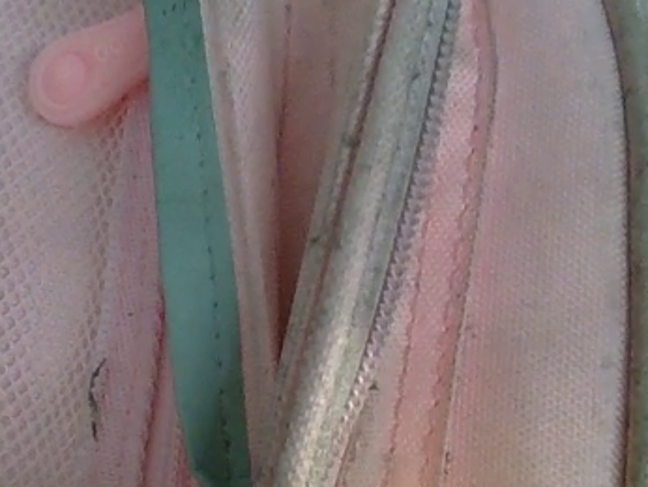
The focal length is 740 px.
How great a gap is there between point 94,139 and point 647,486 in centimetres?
9.6

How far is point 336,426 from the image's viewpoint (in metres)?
0.091

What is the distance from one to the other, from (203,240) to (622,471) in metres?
0.067

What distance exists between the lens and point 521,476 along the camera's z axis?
10.4 cm

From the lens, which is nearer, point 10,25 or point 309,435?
point 309,435

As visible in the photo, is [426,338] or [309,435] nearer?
[309,435]

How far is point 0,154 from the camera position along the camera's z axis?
4.37 inches

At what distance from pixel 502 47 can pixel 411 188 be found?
0.034 metres

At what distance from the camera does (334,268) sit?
94mm

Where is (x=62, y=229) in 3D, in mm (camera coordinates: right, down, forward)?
(-40, -2, 110)

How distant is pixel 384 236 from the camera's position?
0.324 feet

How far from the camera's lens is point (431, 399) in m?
0.107

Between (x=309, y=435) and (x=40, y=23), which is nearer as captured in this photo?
(x=309, y=435)

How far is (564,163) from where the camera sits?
11.7 centimetres

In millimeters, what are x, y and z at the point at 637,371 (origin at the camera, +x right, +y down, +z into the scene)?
(44, 18, 107)

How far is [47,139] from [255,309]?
0.144 feet

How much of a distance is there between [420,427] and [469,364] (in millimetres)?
12

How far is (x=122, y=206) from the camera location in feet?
0.368

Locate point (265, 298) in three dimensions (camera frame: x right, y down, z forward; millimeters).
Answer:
(-8, 8, 103)

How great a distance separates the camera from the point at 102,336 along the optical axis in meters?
0.106
